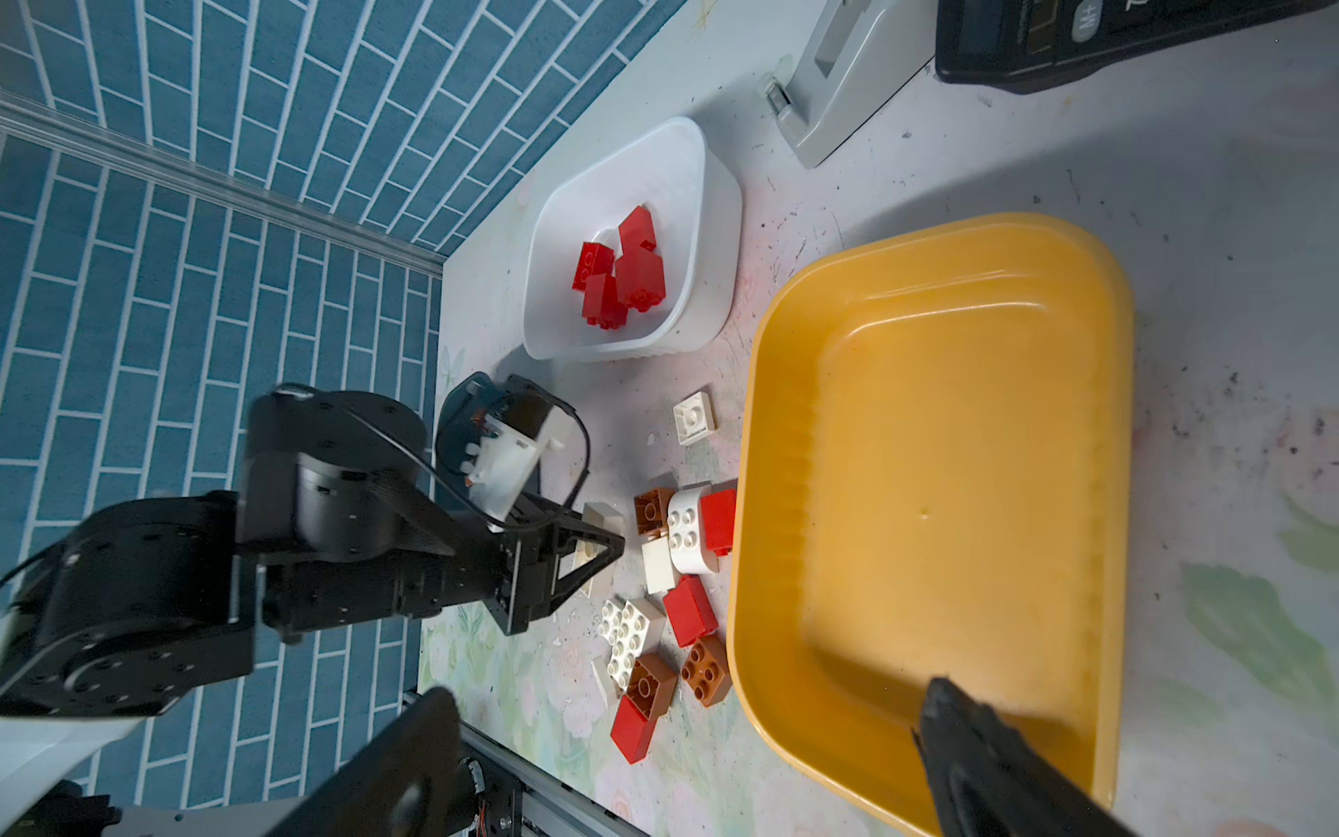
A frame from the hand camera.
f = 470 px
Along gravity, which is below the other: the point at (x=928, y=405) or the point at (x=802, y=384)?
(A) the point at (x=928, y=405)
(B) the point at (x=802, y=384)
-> A
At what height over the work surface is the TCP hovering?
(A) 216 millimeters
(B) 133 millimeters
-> A
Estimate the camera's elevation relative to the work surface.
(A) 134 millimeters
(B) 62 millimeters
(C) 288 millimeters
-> C
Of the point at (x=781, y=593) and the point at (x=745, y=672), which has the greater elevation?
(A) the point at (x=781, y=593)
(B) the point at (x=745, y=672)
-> B
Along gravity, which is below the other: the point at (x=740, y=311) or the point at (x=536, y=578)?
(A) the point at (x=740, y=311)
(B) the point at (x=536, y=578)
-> A
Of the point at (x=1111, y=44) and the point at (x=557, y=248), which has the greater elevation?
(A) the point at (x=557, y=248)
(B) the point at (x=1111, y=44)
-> A
